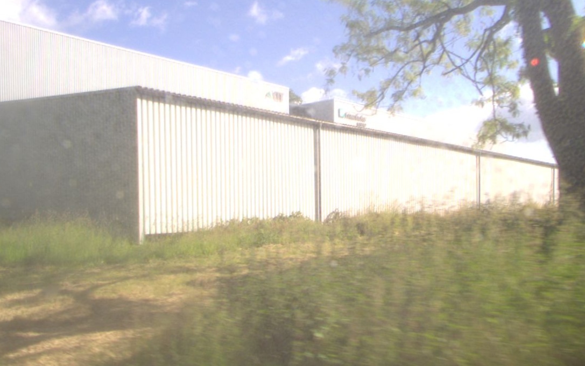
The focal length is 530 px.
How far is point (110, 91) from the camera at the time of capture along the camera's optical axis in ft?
51.6

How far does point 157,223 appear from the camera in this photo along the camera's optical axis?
48.9ft

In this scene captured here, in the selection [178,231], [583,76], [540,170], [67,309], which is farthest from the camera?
[540,170]

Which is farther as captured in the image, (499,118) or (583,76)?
(499,118)

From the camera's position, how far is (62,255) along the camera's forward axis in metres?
12.0

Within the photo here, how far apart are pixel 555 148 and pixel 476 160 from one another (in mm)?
24378

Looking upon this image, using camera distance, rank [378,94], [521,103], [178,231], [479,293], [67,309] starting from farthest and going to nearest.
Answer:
[178,231] → [378,94] → [521,103] → [67,309] → [479,293]

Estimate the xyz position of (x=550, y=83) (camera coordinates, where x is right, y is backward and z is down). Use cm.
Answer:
(382, -773, -142)

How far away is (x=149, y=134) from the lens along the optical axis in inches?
588

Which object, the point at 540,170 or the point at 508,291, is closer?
the point at 508,291

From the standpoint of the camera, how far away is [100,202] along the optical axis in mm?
16061

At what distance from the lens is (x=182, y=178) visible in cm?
1563

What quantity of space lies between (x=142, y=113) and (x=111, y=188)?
2427 mm

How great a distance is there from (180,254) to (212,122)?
517 cm

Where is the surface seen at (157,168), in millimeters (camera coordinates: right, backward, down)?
(-3777, -15046, -368)

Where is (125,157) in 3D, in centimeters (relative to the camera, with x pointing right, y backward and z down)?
(-469, -1516, -67)

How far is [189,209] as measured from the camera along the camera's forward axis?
1577 cm

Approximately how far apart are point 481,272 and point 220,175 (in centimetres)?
1338

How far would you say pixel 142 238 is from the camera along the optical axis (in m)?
13.8

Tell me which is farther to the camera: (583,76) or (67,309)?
(583,76)

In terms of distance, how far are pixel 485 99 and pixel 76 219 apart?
35.1 ft

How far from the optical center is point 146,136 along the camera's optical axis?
1481 centimetres

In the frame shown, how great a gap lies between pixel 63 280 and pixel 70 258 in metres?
3.06
